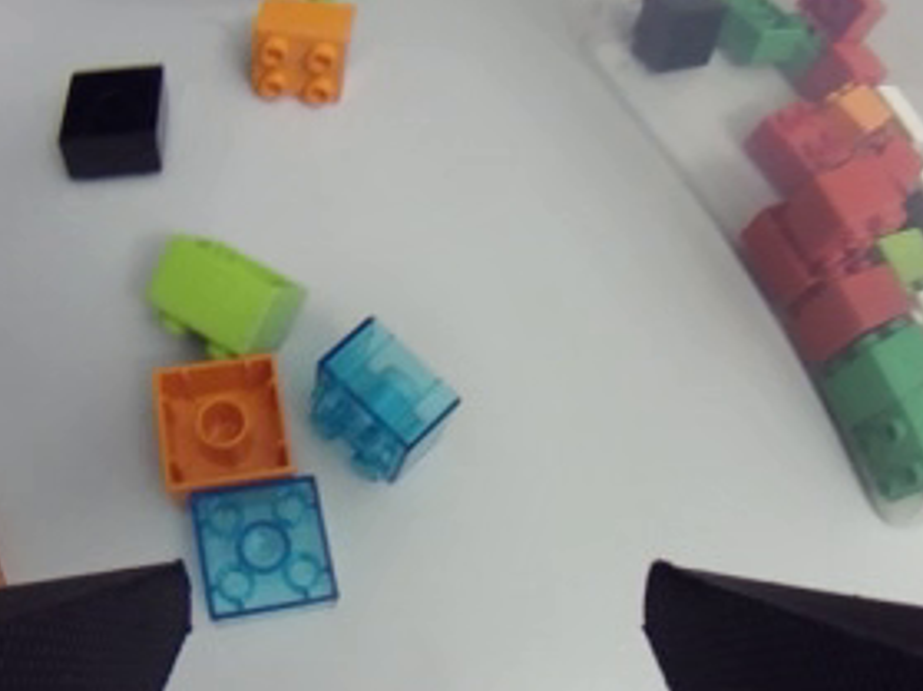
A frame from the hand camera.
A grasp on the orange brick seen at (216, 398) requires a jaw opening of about 0.03m.
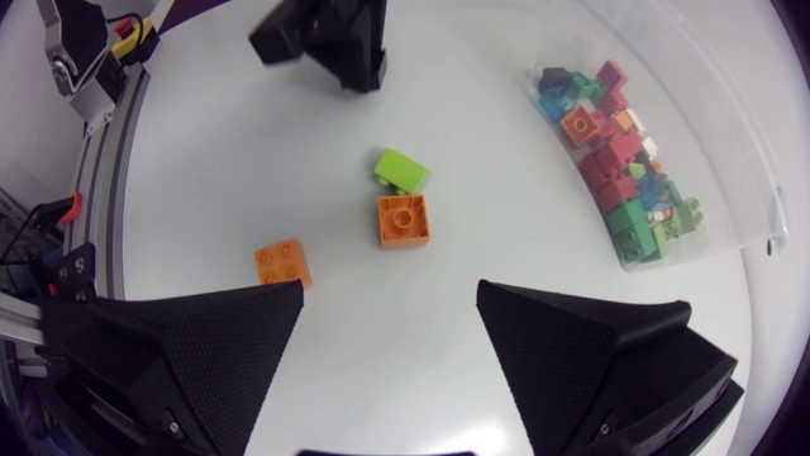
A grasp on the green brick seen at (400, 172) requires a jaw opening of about 0.02m.
